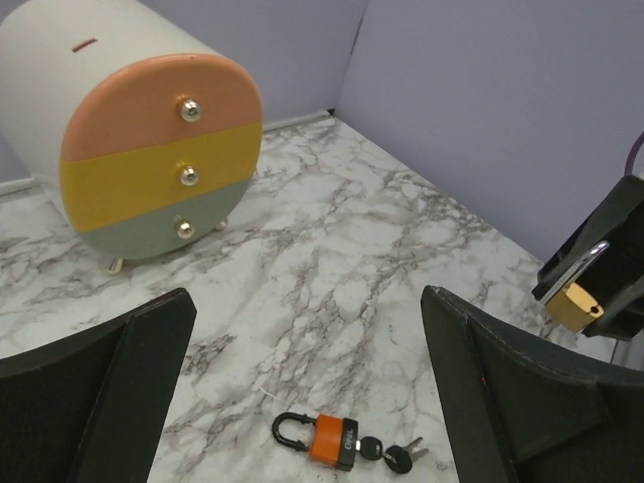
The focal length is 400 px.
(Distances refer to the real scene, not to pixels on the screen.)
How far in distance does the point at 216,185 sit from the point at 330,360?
0.248m

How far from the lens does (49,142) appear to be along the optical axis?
32.9 cm

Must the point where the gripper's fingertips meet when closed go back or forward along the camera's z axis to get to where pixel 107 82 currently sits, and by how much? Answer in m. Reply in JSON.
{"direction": "forward", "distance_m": 0.162}

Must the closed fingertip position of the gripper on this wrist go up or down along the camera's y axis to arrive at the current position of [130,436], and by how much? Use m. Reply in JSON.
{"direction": "down", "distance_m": 0.030}

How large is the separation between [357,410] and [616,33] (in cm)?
65.5

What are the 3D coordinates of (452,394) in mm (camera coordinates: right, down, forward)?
(37, 44, 116)

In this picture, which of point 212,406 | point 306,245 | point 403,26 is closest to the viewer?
point 212,406

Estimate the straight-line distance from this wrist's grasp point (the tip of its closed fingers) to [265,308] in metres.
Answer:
0.353

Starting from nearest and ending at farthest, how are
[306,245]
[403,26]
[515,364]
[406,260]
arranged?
[515,364] → [306,245] → [406,260] → [403,26]

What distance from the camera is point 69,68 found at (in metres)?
0.326

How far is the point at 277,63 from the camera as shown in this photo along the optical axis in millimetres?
741

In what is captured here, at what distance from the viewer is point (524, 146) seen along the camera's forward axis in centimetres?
72.4

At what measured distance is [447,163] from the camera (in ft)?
2.751

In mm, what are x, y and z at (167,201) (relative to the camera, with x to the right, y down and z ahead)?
(-172, -49, 427)

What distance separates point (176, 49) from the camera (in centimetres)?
34.8

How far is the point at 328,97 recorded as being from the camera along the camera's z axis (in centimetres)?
93.0

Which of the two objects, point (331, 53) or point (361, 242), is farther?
point (331, 53)

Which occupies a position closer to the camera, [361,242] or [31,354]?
[31,354]

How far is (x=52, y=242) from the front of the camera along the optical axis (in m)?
0.472

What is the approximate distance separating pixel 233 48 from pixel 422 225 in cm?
44.1

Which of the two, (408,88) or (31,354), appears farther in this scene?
(408,88)

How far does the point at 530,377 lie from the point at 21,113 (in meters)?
0.449

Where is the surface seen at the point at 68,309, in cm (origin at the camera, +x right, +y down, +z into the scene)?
(-27.5, 6.7, 41.9)

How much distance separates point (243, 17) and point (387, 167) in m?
0.387

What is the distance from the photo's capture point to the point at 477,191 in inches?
32.16

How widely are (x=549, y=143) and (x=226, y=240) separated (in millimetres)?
582

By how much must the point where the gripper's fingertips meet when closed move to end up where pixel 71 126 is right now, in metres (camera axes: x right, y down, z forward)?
(-0.196, -0.115, 0.163)
